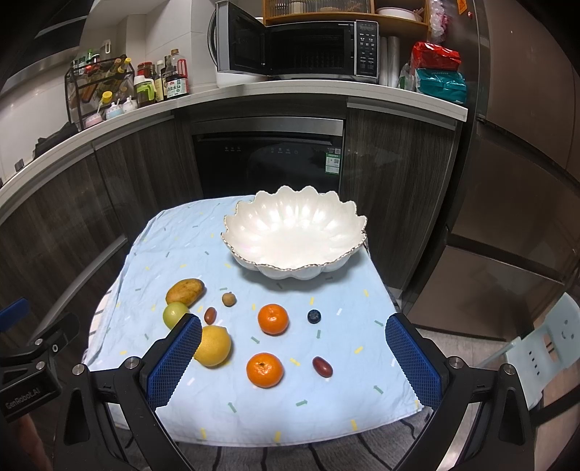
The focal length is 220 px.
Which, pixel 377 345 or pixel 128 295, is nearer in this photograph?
pixel 377 345

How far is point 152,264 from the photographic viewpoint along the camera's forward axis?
0.427 m

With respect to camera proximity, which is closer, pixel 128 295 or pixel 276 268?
pixel 276 268

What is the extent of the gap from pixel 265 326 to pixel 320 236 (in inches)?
9.83

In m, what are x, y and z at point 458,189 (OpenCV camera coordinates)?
(0.444, -0.164, 0.469)

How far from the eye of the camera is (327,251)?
17.59 inches

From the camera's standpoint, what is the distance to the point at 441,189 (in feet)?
1.782

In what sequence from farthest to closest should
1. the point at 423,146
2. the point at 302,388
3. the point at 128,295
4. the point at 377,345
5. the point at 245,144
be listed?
the point at 245,144
the point at 423,146
the point at 128,295
the point at 377,345
the point at 302,388

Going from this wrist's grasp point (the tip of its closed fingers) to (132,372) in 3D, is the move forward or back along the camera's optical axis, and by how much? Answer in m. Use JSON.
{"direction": "back", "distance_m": 0.073}

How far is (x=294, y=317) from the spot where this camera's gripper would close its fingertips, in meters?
0.222

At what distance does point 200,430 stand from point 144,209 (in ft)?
2.441

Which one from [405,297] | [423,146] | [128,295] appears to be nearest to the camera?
[128,295]

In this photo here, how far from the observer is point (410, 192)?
1.951 feet

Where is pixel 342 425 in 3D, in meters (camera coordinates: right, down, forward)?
(0.060, 0.216, 0.208)

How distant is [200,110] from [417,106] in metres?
0.708

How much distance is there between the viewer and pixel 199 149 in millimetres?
763

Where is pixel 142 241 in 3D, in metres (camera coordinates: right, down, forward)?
(-0.389, -0.020, 0.482)

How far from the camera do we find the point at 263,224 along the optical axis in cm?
50.9

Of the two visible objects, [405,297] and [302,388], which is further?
[405,297]

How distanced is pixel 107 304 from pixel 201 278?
0.224m

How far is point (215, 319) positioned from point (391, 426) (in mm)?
312

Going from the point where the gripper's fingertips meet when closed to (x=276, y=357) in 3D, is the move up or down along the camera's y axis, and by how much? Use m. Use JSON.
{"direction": "down", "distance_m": 0.102}

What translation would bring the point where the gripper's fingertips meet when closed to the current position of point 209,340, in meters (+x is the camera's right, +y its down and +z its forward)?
(-0.109, 0.081, 0.129)

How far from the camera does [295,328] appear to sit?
0.326 metres

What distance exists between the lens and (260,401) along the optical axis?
0.236 meters

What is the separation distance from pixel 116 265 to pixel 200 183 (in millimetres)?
493

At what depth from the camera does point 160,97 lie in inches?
28.08
